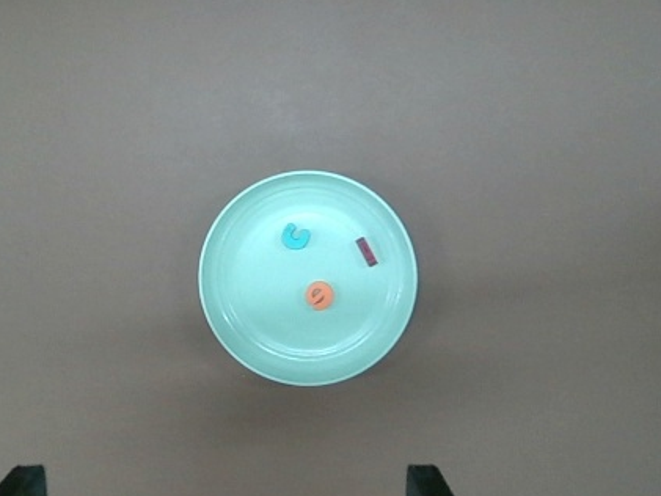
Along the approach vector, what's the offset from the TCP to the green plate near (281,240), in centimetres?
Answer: around 40.7 cm
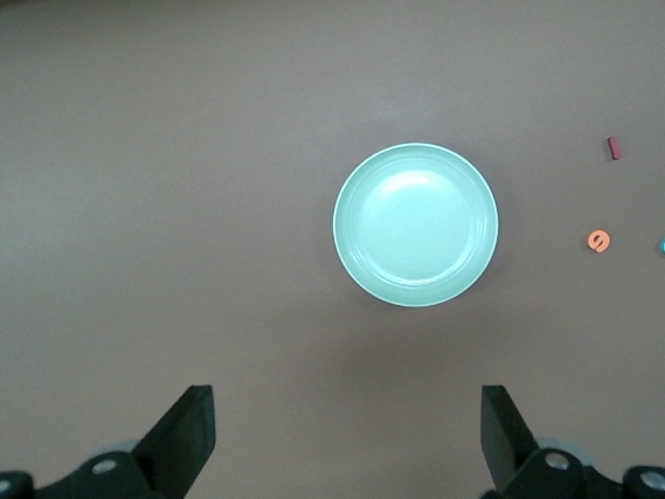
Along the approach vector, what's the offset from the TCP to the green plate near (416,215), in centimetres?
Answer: around 40.1 cm
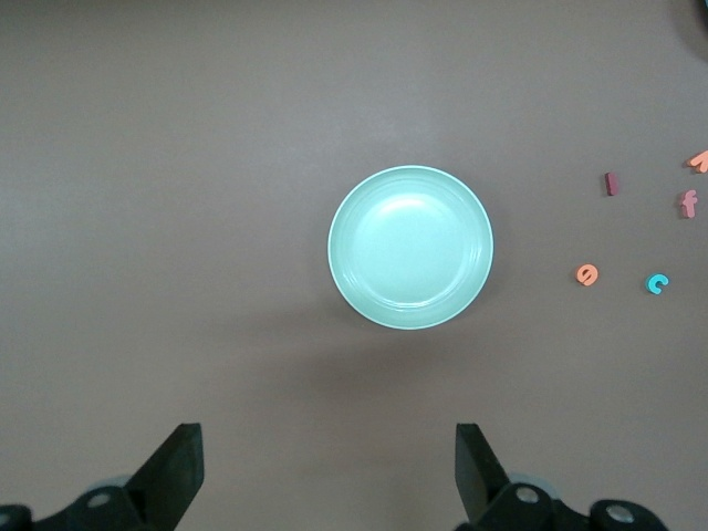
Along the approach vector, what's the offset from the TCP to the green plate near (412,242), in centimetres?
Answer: around 37.4 cm
